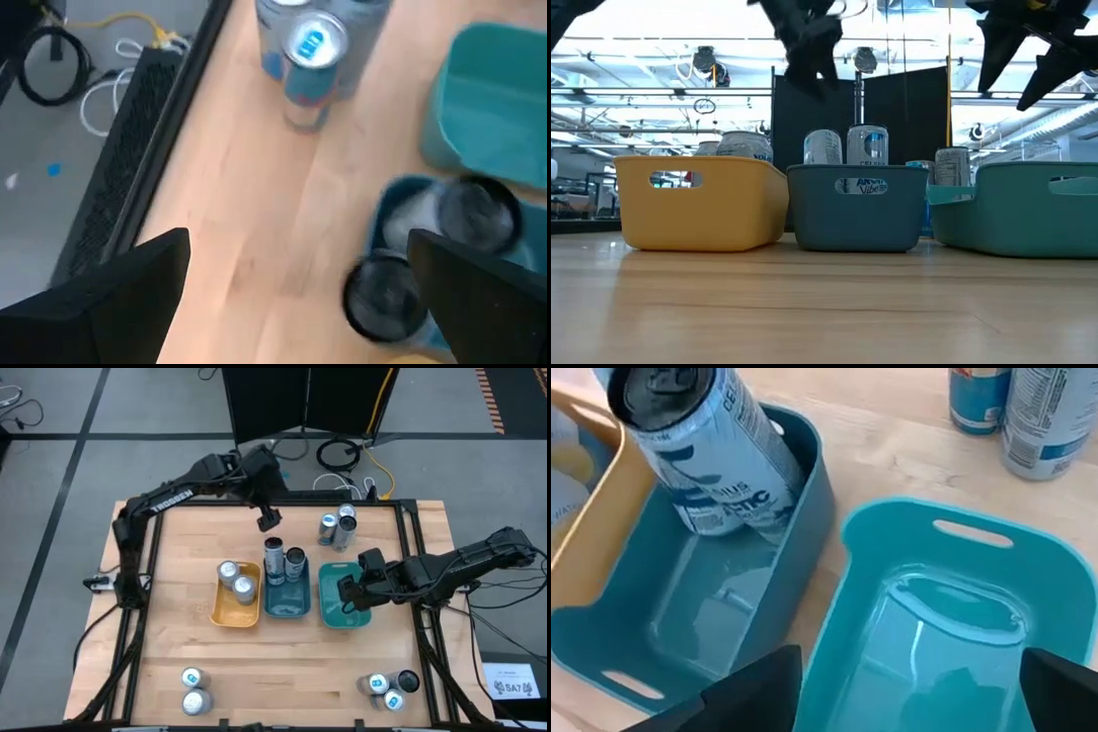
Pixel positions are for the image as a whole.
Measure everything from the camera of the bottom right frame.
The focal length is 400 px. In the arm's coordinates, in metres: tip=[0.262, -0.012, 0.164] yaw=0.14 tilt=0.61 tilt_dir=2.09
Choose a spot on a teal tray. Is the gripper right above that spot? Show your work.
Teal tray: pixel (954, 661)
Where the gripper would land: (953, 666)
Error right in the image ≈ 0.002 m
Error up in the image ≈ 0.004 m
Image right, in the arm's axes = (cos(yaw), sin(yaw)) = (cos(0.14), sin(0.14)) = (0.990, 0.140)
Image up, in the arm's axes = (-sin(yaw), cos(yaw)) = (-0.140, 0.990)
Move = error right × image right + error up × image up = 0.002 × (0.990, 0.140) + 0.004 × (-0.140, 0.990) = (0.001, 0.004) m
Goal = tip + move = (0.262, -0.012) + (0.001, 0.004) = (0.263, -0.008) m
Length of the move = √(0.001² + 0.004²) = 0.004 m
Lined up (within 0.02 m)? 0.004 < 0.02, so yes
